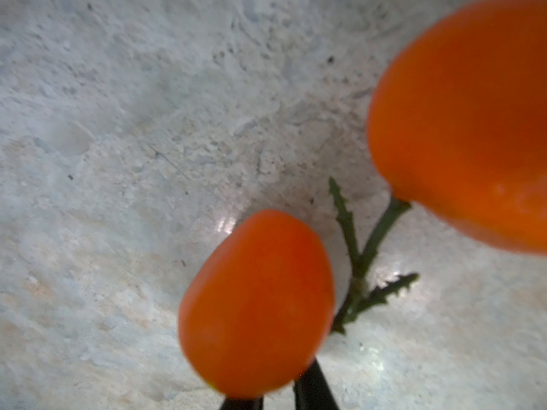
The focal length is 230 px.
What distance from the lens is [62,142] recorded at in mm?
83

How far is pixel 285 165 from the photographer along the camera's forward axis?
0.07m

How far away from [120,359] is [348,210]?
0.436 ft

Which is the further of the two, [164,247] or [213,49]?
[164,247]

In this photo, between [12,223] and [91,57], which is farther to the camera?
[12,223]

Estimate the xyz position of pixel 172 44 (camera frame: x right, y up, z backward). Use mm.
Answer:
(-29, 43, -68)

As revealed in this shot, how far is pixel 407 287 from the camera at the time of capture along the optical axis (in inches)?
3.12

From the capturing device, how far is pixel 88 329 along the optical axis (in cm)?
11.3

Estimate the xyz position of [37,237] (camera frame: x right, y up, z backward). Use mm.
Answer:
(-102, -13, -99)

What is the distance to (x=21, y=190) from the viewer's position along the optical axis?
0.09 meters

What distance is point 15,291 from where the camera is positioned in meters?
0.11

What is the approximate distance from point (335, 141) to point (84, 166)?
8.9 centimetres

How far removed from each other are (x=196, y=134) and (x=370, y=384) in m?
0.12

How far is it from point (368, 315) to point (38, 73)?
13.8 cm

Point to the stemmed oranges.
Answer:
(256,301)

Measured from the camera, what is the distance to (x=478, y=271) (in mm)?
74

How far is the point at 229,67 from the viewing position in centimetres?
6.7
